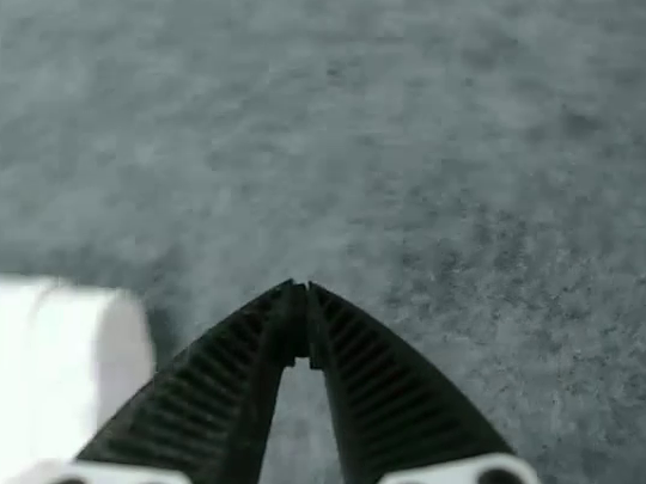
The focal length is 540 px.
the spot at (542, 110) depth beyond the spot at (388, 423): 6.5 cm
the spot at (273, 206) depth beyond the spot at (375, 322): 4.1 cm
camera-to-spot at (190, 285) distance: 16.1 cm
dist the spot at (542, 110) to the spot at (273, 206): 8.1 cm
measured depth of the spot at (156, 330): 16.3 cm
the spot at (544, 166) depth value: 15.6 cm
